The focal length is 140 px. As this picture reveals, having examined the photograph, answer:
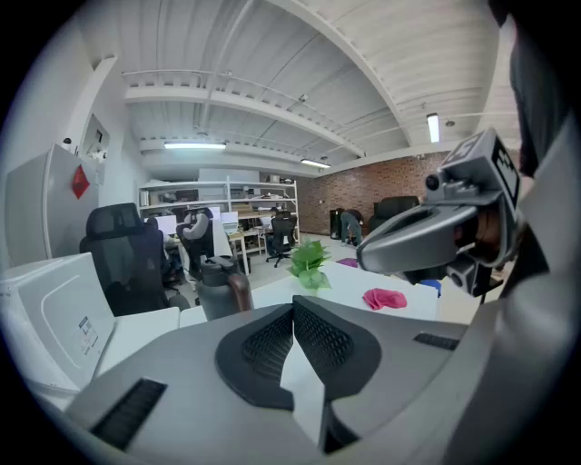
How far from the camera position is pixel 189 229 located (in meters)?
1.154

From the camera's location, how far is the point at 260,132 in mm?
2649

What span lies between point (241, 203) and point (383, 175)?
415.7 cm

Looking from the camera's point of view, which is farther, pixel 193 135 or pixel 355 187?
pixel 355 187

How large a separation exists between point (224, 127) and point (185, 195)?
2.938 metres

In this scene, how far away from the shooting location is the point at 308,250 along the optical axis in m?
0.398

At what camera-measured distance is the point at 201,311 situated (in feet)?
1.301

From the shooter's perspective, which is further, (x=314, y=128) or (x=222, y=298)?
(x=314, y=128)

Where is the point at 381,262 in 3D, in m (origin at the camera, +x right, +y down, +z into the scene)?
(0.061, 0.023, 0.083)

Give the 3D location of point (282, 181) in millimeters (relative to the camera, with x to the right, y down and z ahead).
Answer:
(-281, -1414, 3812)

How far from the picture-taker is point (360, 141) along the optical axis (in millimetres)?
3119

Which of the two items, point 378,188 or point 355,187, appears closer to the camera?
point 378,188

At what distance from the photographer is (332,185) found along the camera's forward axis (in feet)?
16.419

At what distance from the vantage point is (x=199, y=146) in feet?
6.729

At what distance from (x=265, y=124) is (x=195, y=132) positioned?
146.8cm

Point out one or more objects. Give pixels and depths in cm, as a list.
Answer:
- pink cloth (386, 299): 37.3 cm

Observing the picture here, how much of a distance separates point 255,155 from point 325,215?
3.394 m

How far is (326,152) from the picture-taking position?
3.882 meters
